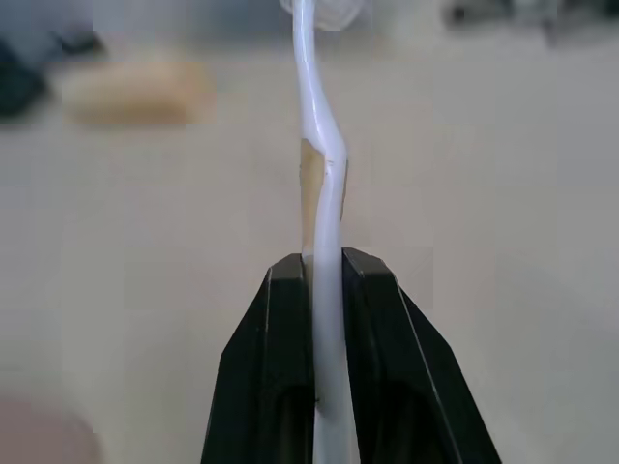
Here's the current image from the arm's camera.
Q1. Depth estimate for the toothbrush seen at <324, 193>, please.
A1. The depth is 3.6 inches.

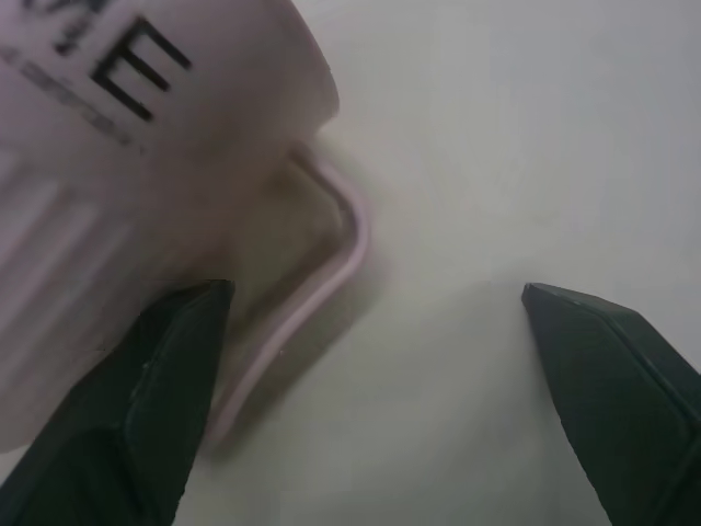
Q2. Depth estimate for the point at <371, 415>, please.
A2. The depth is 3.8 inches.

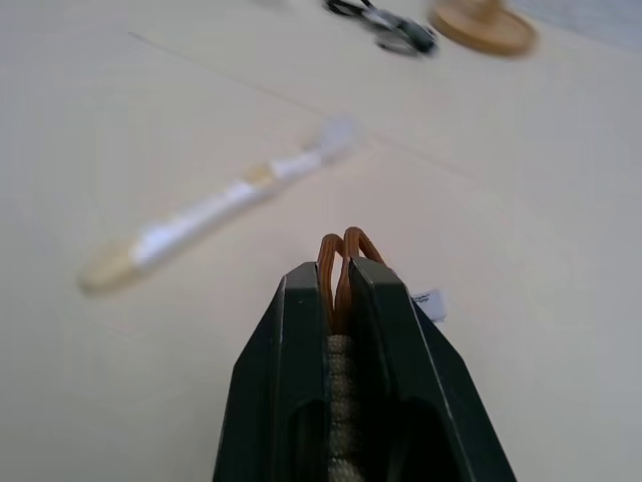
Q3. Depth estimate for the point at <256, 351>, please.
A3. The depth is 2.6 inches.

